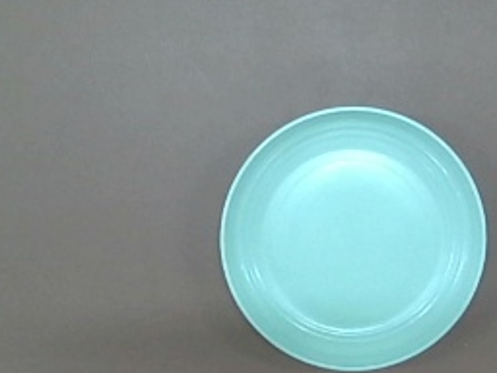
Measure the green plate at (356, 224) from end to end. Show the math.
Real span ≈ 19.7 cm
Opposite edges: (353, 107), (353, 370)
Span in the image = 370 - 107 = 263 px
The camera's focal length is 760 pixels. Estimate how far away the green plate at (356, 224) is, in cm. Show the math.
Distance = focal length · real span / span in the image = 760 · 19.7 / 263 = 56.9 cm
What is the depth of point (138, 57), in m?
0.562
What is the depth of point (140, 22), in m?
0.559
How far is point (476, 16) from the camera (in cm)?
56.3
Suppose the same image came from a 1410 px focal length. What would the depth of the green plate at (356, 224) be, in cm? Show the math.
Distance = focal length · real span / span in the image = 1410 · 19.7 / 263 = 105.6 cm
